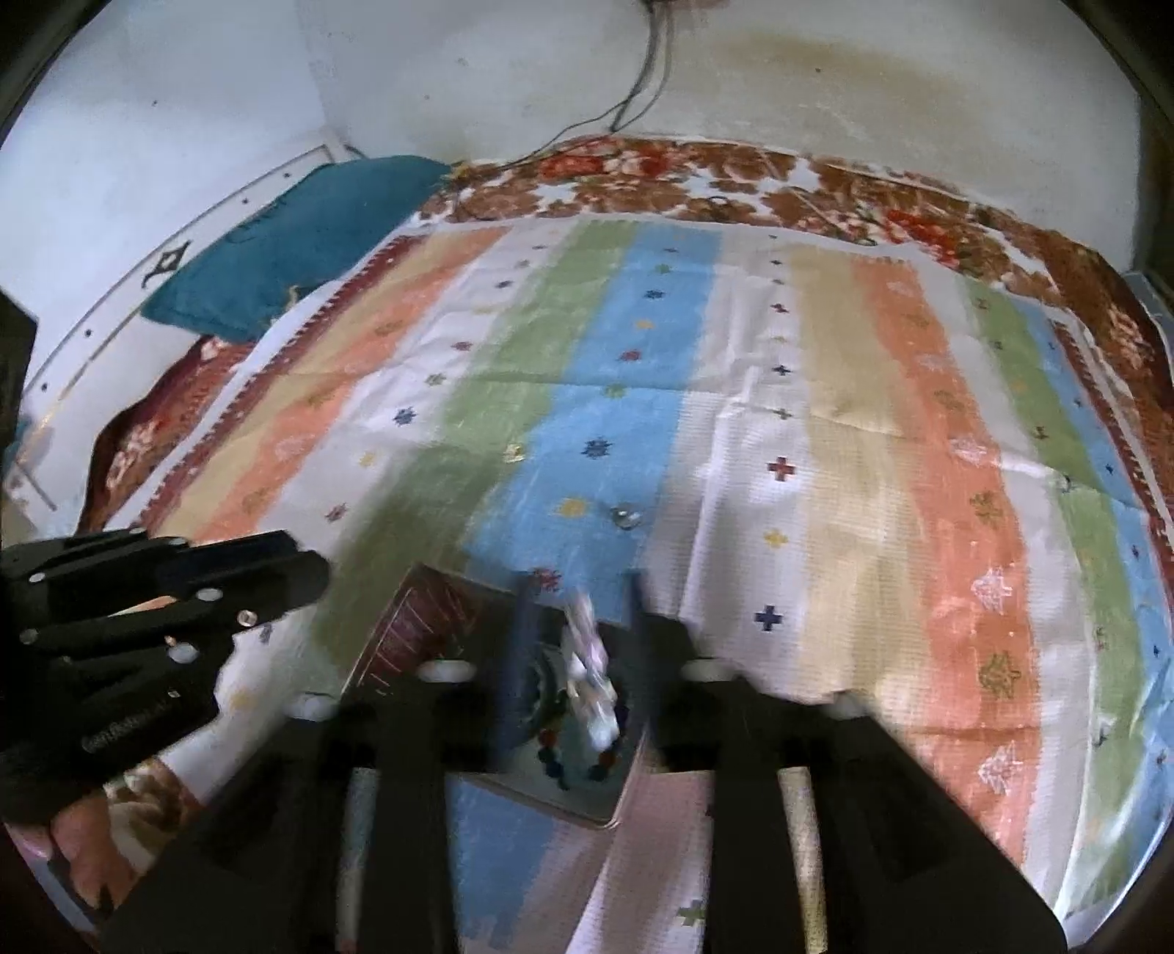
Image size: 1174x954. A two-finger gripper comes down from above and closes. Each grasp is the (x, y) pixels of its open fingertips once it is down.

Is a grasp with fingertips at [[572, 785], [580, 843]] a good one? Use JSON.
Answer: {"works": true}

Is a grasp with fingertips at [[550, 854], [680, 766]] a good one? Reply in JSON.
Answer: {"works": false, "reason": "slips"}

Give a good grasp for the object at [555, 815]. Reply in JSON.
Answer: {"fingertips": [[564, 779], [585, 849]]}

